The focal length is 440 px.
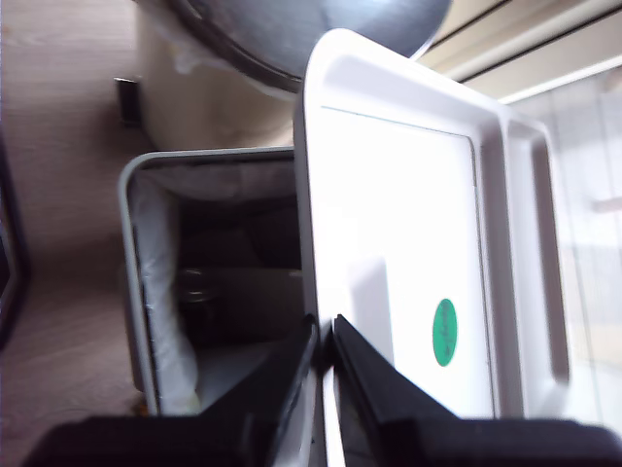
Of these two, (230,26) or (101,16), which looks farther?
(101,16)

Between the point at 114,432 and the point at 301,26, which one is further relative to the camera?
the point at 301,26

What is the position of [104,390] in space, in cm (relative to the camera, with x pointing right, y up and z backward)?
(-42.6, -31.6, -89.2)

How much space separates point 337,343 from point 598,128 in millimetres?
610

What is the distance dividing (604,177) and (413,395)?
2.051 ft

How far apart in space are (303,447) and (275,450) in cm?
3.5

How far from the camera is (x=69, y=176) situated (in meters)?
0.876

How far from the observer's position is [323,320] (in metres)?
0.122

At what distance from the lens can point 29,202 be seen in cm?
84.8

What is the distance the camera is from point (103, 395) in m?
0.891

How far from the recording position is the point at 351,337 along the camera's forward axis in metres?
0.112

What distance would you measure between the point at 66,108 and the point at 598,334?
101.9 centimetres

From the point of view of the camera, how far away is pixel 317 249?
0.379 feet

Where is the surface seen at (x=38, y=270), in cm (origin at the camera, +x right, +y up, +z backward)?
(-53.1, -7.2, -84.9)

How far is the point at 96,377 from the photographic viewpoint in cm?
88.6

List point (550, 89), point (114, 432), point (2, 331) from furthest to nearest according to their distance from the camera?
point (2, 331)
point (550, 89)
point (114, 432)

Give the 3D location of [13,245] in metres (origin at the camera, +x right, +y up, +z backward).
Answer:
(-0.547, -0.022, -0.801)

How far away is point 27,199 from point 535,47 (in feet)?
2.932

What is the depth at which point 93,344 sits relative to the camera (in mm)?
883

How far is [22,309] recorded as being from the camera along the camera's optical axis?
83.7 centimetres

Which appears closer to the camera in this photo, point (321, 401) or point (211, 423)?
point (211, 423)

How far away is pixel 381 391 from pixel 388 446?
18 millimetres

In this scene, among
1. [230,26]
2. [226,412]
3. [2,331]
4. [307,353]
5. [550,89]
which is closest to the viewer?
[226,412]
